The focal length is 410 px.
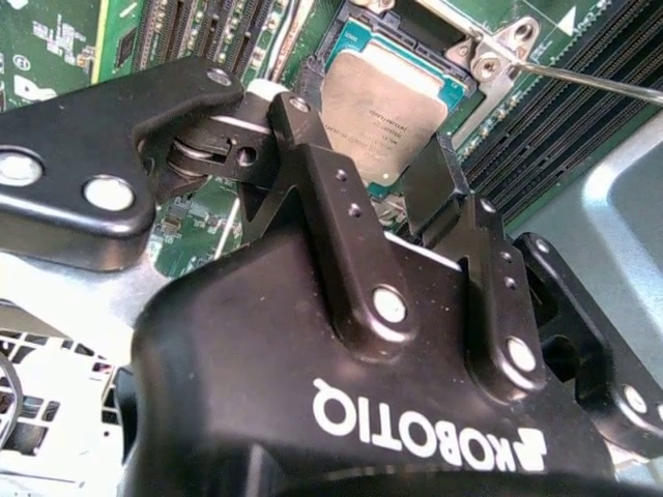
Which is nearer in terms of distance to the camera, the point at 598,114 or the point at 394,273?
the point at 394,273

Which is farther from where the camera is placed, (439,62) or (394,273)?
(439,62)

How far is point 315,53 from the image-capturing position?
13.1cm

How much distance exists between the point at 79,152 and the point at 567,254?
16.6cm

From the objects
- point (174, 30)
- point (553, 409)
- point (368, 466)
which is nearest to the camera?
point (368, 466)

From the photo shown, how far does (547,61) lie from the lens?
0.435ft

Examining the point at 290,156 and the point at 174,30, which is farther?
the point at 174,30

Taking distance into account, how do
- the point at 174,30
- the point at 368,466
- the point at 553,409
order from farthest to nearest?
the point at 174,30 > the point at 553,409 > the point at 368,466

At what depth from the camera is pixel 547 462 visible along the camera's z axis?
62mm

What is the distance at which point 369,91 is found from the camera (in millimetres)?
133

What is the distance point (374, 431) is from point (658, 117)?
0.163 metres

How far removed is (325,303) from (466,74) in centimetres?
10.5

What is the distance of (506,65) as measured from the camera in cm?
12.9

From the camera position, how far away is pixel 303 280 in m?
0.065

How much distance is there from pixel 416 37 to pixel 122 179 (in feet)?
0.337

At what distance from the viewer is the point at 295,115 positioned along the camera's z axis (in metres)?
0.097

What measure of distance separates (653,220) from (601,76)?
0.052 m

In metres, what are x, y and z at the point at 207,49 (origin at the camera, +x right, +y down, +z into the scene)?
(-0.039, -0.063, 0.129)

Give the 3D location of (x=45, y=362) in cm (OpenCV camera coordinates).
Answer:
(-16.1, 6.5, 23.0)

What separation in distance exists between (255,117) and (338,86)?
4.0 cm

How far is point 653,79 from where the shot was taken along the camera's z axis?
0.134 meters

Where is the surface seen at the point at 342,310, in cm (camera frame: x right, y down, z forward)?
(0.2, 0.9, 6.1)

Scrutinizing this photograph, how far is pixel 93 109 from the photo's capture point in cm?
6.9
